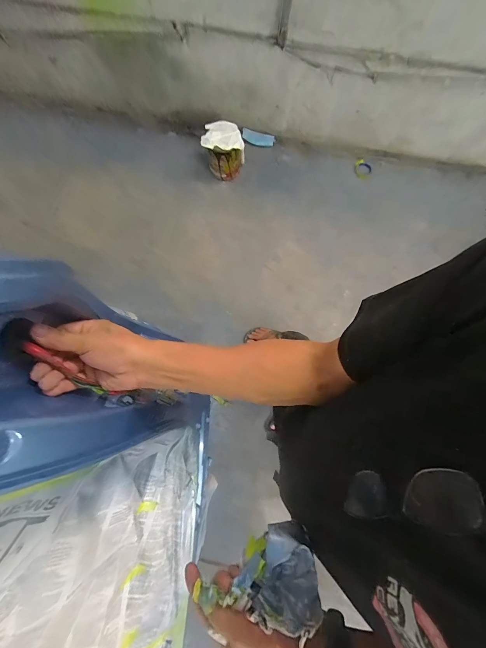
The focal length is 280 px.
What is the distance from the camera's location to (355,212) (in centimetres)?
136.7

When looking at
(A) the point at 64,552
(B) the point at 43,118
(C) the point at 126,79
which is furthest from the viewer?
(B) the point at 43,118

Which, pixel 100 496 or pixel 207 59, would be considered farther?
pixel 207 59

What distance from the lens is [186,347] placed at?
35.6 cm

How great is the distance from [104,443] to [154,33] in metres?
1.443

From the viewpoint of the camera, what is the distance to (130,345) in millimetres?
333

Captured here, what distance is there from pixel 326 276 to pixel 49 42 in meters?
1.532

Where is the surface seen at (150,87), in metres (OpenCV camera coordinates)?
(-0.418, -1.066, 1.271)

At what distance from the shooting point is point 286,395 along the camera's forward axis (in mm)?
361

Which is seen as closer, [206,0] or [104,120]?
[206,0]

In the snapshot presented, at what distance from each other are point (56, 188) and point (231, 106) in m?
1.072

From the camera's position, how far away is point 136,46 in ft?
3.678

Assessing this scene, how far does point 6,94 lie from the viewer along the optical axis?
134.3 centimetres

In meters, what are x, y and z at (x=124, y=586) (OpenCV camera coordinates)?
(-0.236, 0.526, 0.565)

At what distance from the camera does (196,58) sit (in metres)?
1.106

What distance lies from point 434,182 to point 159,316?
1.328 m

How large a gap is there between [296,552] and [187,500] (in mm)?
462

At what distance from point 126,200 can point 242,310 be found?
3.175 feet

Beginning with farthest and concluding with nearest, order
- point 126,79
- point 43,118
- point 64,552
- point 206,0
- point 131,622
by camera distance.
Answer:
point 43,118 → point 126,79 → point 206,0 → point 131,622 → point 64,552

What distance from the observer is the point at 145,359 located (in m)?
0.336

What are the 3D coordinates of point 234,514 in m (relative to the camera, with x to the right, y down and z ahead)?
(-0.039, 0.854, 1.268)

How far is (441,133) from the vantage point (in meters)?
0.973

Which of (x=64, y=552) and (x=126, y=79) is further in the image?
(x=126, y=79)
